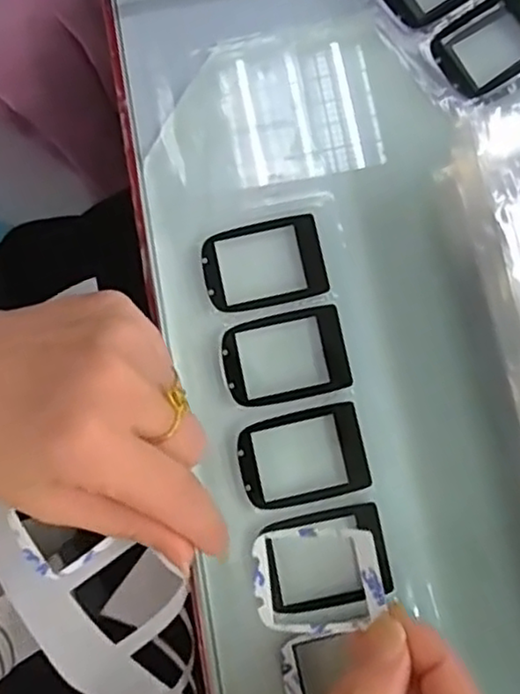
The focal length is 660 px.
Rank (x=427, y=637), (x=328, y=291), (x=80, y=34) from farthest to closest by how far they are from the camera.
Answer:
1. (x=80, y=34)
2. (x=328, y=291)
3. (x=427, y=637)

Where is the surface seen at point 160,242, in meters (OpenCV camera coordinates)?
(-0.043, -0.047, 0.289)

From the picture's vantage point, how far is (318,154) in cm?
28.4

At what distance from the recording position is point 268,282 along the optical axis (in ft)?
0.925

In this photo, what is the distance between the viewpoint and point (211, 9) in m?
0.293

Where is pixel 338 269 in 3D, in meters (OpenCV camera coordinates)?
(0.034, -0.034, 0.281)

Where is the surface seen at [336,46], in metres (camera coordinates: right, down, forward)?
(0.035, -0.137, 0.285)

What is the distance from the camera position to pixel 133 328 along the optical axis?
0.240 metres

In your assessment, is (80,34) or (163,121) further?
(80,34)

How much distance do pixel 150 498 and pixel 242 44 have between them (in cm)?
20.1

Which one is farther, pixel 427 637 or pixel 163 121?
pixel 163 121

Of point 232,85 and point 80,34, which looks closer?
point 232,85

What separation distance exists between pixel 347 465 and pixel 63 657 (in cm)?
13.5

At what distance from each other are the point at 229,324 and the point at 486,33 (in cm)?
17.5

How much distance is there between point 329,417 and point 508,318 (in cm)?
8.6

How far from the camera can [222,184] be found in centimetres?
28.6

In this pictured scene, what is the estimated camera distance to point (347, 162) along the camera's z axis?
0.934 ft

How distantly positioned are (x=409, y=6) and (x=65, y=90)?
29.9 cm

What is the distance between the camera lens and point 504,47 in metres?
0.280

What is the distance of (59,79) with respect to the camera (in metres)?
0.483

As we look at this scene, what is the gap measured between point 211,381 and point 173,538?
6.4 centimetres

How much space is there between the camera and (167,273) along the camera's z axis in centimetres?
28.8

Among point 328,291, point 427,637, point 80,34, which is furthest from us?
point 80,34
